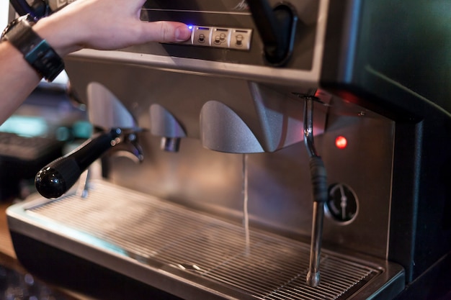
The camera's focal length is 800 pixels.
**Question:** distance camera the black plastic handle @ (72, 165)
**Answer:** 98.4cm.

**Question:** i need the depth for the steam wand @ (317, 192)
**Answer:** 85.0cm.

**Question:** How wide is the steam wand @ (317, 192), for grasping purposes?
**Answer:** 1.4cm.

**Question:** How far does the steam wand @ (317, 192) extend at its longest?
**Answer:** 20.9cm.

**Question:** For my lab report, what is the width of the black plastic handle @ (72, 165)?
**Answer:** 3.0cm.

